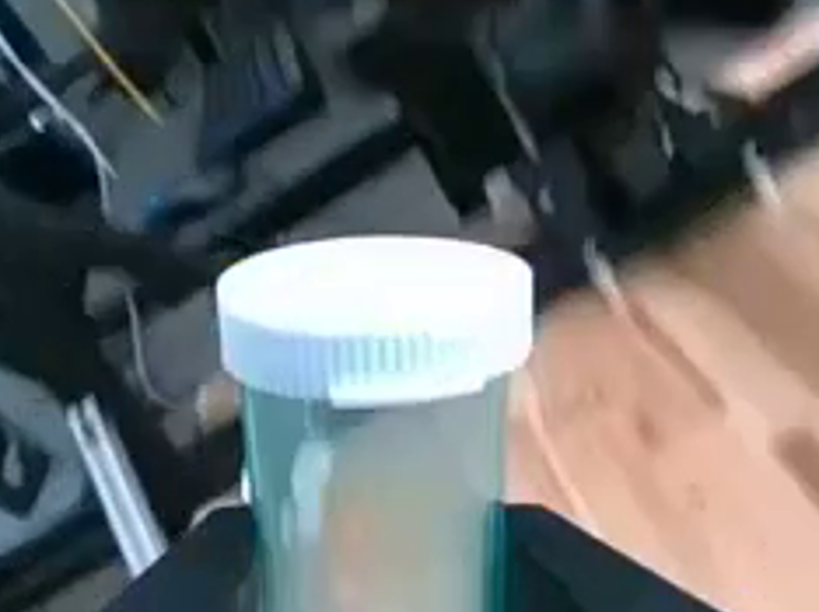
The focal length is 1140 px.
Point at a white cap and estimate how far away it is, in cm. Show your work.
Pixel: (369, 323)
Edge pixels: (218, 321), (530, 321)
Apparent size = 530 - 218 = 312 px
Real size ≈ 2.6 cm
Distance = focal length * real size / apparent size = 1140 * 2.6 / 312 = 9.5 cm
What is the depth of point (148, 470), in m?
0.735
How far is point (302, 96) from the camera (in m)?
1.156
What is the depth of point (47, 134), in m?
3.711
